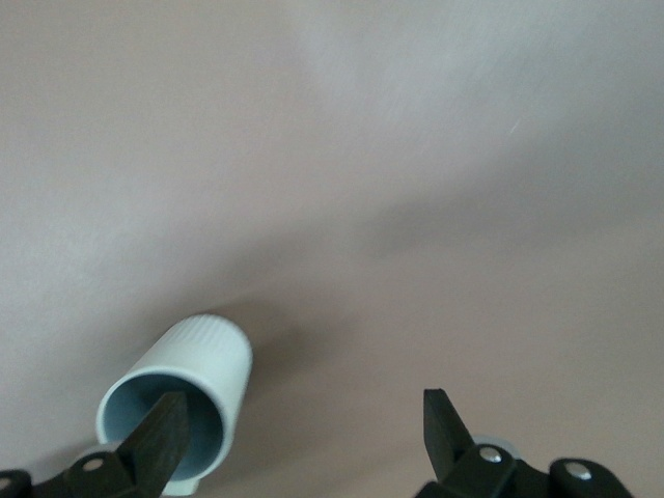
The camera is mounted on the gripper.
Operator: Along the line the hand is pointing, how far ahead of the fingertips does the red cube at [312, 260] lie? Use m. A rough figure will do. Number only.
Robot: not found
Operator: Locate the cup with one point.
Robot: [208, 358]
